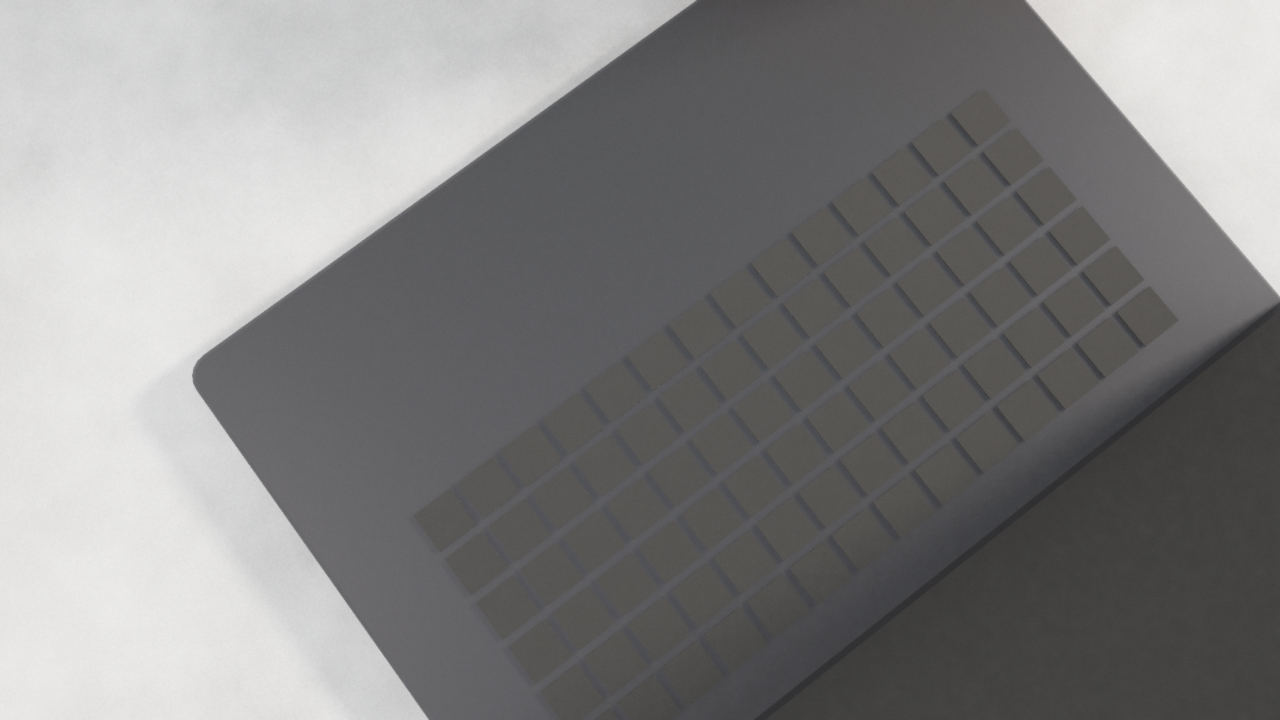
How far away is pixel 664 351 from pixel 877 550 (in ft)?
0.339

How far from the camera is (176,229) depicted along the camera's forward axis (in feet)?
1.387

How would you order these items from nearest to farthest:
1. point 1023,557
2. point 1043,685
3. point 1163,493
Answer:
point 1043,685, point 1163,493, point 1023,557

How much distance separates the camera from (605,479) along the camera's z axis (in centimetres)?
39.6

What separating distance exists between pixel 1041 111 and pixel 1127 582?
7.68 inches

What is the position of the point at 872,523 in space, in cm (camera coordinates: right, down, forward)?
(8.2, 5.8, 39.4)

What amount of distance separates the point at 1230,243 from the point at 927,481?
14.4 centimetres

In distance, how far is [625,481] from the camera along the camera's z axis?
0.397 metres

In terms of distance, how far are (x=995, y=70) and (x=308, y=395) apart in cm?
28.2

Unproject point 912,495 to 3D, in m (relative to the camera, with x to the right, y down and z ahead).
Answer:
(0.097, 0.048, 0.395)

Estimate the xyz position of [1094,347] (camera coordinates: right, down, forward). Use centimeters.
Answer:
(16.5, -0.5, 40.3)

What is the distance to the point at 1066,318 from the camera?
1.326 ft

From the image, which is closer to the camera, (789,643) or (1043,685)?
(1043,685)

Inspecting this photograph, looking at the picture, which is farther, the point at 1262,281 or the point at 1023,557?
the point at 1262,281

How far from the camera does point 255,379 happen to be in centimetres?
40.2

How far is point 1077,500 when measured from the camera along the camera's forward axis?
0.367 metres

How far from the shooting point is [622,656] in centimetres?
38.7

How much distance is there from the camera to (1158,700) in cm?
24.2

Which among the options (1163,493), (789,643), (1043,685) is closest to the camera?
(1043,685)

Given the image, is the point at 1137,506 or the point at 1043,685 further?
the point at 1137,506

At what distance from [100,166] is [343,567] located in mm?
183

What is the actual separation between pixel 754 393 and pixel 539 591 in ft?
0.341

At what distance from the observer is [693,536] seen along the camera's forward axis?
0.394 meters
